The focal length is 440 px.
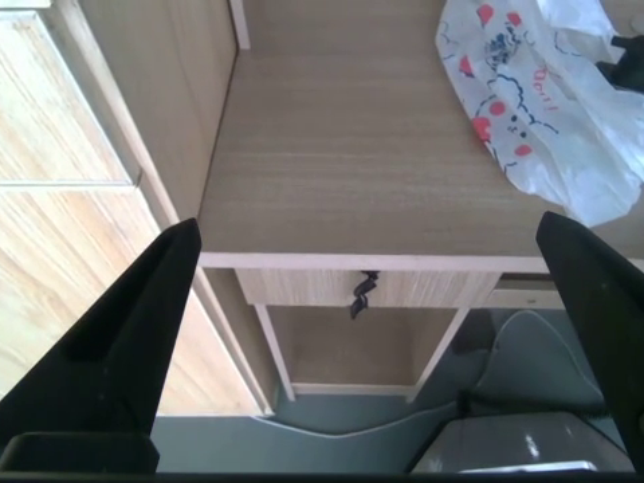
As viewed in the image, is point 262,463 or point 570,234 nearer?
point 570,234

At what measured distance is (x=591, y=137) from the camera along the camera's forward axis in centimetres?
39.7

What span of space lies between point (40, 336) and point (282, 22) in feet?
1.727

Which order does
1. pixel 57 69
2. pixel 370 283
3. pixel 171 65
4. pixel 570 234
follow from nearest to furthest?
pixel 570 234
pixel 57 69
pixel 171 65
pixel 370 283

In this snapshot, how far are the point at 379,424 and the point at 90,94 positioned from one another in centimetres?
90.3

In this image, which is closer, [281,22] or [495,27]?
[495,27]

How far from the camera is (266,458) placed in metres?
0.942

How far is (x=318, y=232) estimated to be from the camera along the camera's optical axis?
429mm

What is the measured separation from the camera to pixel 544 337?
1083 mm

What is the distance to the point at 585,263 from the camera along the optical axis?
0.106 m

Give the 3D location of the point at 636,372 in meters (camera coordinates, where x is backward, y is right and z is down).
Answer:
(-0.088, 0.062, 0.026)

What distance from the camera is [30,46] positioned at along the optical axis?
0.232 meters

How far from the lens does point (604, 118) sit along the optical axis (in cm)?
36.9

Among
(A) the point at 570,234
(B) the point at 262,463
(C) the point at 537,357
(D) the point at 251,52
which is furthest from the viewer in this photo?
(C) the point at 537,357

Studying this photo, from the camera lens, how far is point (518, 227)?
17.00 inches

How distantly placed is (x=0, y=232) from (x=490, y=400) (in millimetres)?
971

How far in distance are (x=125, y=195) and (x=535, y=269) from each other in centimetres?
36.5

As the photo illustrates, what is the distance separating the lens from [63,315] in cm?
51.0

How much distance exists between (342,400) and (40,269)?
2.433ft

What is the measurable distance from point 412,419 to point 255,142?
0.747 m

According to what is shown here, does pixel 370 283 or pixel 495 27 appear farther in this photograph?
pixel 495 27

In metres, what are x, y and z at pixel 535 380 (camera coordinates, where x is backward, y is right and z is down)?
(-1.024, 0.492, 0.321)

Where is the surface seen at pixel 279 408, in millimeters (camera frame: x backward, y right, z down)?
(-999, -97, 377)
